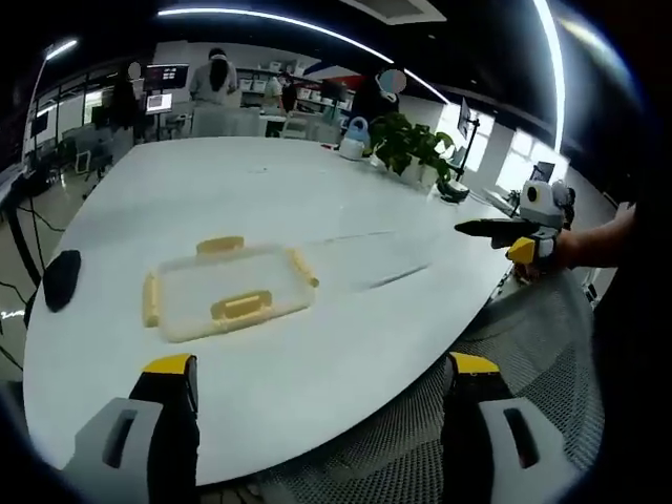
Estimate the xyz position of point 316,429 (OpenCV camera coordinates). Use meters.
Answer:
(-0.012, 0.136, 0.132)

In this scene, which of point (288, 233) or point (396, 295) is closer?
point (396, 295)

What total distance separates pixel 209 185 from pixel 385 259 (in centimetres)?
39.9

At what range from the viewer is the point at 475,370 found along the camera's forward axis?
0.248 feet

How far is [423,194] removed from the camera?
0.785 metres

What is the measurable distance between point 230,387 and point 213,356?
0.033 m

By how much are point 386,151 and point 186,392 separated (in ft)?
3.171

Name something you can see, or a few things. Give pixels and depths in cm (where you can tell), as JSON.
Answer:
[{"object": "white table", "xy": [315, 200], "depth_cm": 46.6}, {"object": "small jug", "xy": [355, 139], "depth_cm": 94.6}, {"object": "clear plastic food container", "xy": [229, 290]}, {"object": "potted plant", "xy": [412, 149], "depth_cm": 77.1}]

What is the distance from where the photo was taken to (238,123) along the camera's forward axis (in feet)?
4.033

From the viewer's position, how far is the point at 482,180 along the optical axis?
179.12 inches

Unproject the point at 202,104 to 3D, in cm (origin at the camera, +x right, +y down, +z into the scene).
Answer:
(-149.3, -173.0, 179.4)

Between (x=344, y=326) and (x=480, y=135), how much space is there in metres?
6.432

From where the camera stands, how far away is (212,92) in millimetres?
1766

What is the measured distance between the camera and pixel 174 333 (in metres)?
0.160

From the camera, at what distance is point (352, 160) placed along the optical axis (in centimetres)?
94.5

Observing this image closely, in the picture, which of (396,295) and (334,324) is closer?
(334,324)

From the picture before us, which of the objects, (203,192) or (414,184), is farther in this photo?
(414,184)

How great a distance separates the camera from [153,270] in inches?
8.13
